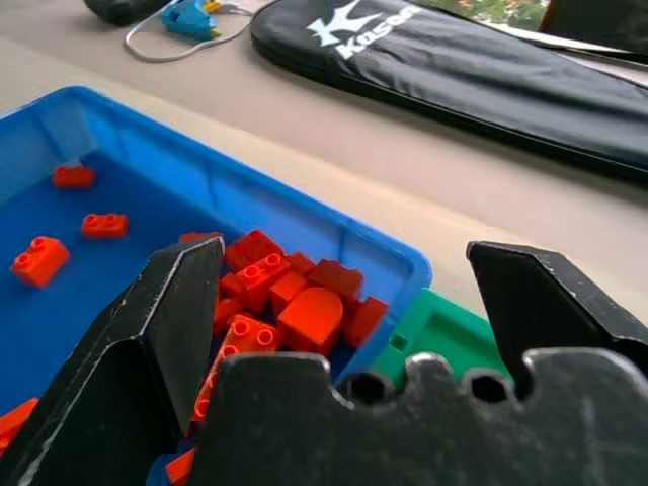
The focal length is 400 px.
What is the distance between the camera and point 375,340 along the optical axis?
0.182 m

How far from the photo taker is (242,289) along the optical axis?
0.248 m

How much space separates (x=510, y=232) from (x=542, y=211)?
4.0cm

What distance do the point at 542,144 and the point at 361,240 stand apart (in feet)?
0.754

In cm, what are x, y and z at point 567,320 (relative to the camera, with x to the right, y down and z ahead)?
(4.2, 1.3, 6.6)

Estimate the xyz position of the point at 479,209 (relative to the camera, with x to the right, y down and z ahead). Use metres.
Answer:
(0.131, -0.027, 0.328)

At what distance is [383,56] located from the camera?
42.9cm

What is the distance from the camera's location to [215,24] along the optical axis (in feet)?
1.745

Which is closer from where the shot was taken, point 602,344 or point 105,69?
point 602,344

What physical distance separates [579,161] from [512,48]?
0.166 metres

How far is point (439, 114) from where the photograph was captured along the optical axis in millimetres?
386

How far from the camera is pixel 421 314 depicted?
187 millimetres

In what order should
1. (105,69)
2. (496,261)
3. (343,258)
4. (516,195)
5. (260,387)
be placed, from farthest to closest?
(105,69)
(516,195)
(343,258)
(496,261)
(260,387)

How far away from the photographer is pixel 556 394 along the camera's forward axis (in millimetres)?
48

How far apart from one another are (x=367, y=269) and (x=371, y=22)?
0.365 metres

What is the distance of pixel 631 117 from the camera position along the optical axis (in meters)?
0.358

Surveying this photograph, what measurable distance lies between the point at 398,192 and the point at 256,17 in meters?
0.313

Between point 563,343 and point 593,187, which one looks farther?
point 593,187

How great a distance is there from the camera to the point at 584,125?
357 mm

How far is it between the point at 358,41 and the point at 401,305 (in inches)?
14.30

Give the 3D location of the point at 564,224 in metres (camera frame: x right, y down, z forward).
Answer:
(0.195, -0.014, 0.317)

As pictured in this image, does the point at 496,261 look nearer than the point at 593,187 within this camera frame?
Yes

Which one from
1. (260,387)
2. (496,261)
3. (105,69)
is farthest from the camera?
(105,69)
